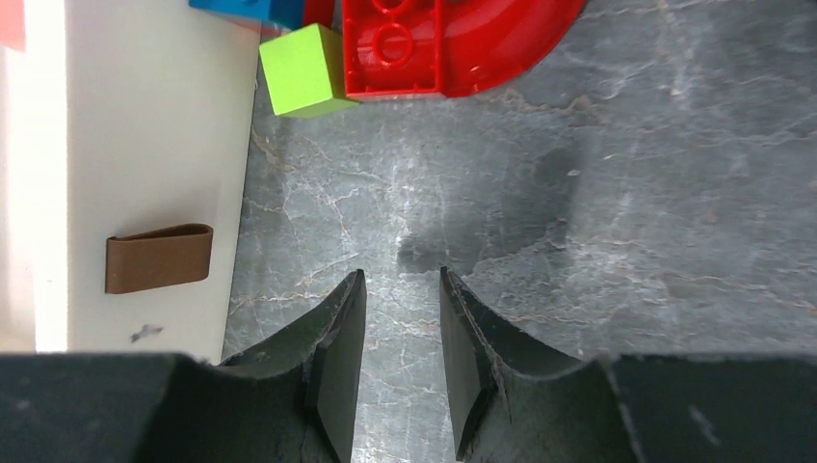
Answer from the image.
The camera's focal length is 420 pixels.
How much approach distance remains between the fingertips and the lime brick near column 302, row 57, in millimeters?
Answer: That'd be 53 millimeters.
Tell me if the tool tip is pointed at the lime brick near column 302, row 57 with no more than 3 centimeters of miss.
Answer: no
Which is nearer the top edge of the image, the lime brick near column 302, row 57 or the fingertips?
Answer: The lime brick near column 302, row 57 is closer to the top edge than the fingertips.
